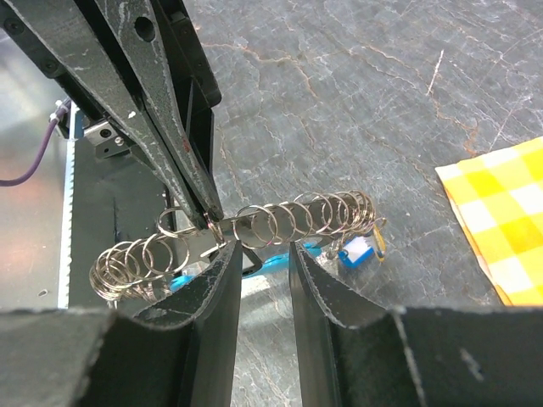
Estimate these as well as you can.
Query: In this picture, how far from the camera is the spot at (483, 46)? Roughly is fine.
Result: 355 mm, roughly.
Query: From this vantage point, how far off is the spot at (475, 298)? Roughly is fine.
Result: Its depth is about 255 mm.
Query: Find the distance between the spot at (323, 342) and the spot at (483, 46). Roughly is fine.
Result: About 417 mm, straight-line.
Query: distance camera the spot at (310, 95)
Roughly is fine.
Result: The depth is 378 mm.
